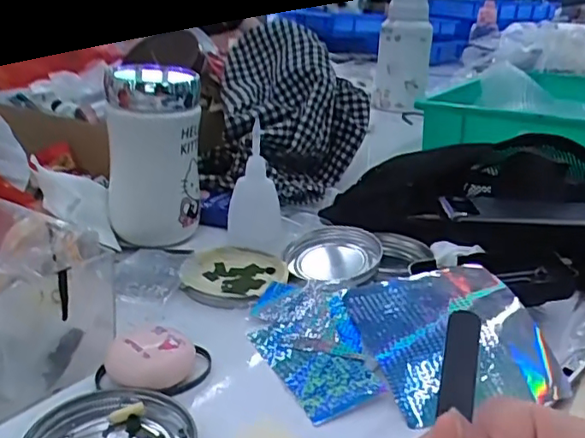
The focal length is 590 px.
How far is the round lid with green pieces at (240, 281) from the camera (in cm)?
45.1
